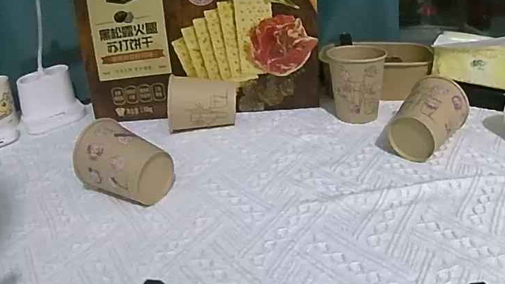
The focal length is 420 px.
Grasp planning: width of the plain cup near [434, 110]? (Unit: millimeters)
Approx. 61 millimetres.
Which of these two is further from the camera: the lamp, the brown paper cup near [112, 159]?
The lamp.
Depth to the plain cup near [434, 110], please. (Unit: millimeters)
Approx. 413 millimetres.
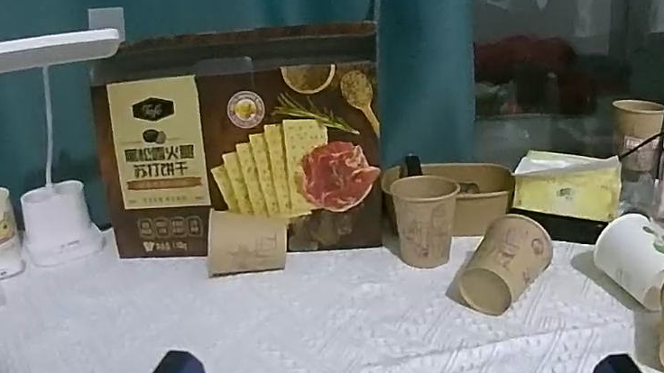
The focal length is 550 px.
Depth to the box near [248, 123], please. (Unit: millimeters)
Approx. 579 millimetres.
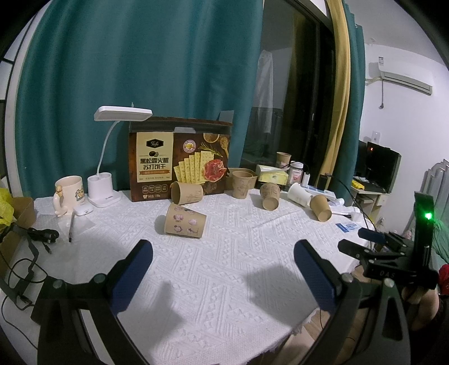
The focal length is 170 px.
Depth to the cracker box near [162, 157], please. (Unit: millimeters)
Approx. 482 millimetres.
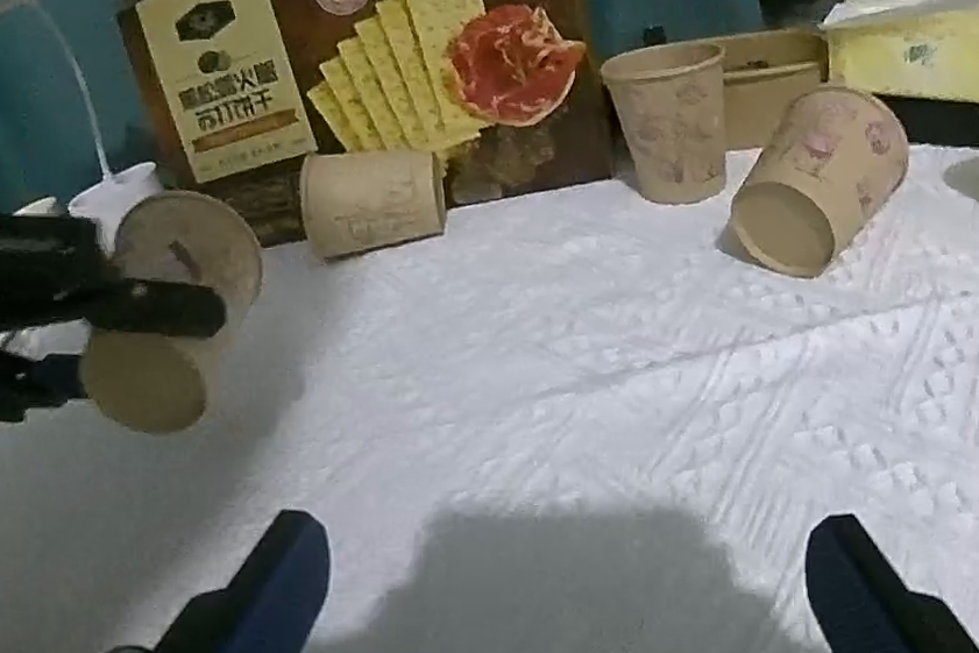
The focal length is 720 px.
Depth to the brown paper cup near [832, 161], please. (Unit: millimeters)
Approx. 299 millimetres.
